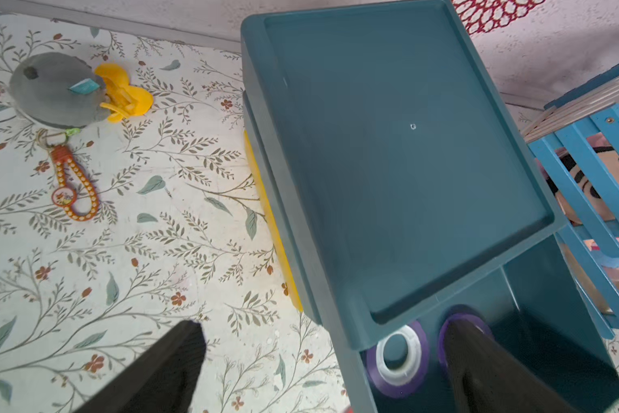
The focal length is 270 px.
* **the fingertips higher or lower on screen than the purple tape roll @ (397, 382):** Higher.
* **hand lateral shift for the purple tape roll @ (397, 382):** 52 mm right.
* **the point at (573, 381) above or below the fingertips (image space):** Below.
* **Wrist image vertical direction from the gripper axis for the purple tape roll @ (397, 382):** Down.
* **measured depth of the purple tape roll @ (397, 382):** 212 mm.
